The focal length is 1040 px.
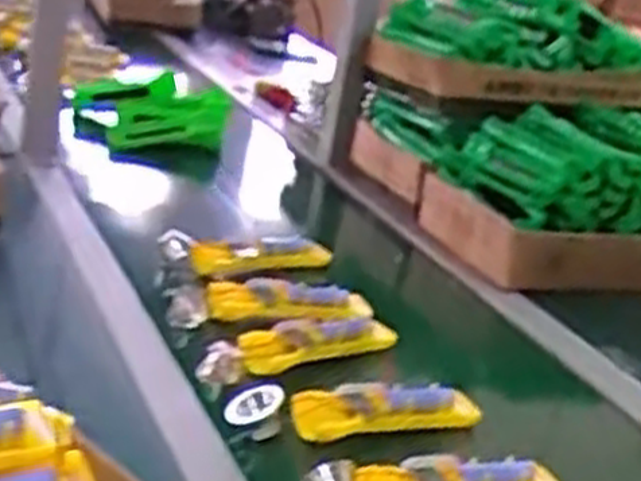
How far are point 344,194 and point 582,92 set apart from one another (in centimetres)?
35.8

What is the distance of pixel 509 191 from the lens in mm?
1227

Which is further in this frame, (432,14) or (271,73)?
(271,73)

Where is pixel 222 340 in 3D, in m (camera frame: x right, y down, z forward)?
(-0.089, 0.091, 0.956)

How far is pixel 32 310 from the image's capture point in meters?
1.043

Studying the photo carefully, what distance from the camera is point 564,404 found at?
1.361 meters

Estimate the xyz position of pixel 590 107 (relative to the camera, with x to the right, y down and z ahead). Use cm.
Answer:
(36.2, -17.9, 140.1)

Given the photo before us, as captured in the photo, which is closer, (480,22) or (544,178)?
(544,178)

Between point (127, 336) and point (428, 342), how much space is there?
1.664 ft

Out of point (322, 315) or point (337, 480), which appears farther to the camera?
point (322, 315)

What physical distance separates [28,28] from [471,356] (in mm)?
1093

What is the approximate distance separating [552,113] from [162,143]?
1.900 ft

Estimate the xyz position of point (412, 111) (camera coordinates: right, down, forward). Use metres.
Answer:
(0.124, -0.174, 1.401)

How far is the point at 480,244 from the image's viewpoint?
1242 millimetres

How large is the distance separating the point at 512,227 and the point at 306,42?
4.491 ft

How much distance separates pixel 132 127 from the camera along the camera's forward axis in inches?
61.53

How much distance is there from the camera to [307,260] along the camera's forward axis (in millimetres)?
1203

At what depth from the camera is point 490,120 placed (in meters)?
1.323

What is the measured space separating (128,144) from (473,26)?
534mm

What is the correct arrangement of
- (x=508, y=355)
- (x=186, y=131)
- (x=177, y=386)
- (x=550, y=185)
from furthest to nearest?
(x=186, y=131)
(x=508, y=355)
(x=550, y=185)
(x=177, y=386)

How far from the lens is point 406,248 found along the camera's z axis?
53.88 inches

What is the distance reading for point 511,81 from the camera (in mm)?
1373

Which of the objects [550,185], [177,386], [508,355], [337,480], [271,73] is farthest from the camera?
[271,73]
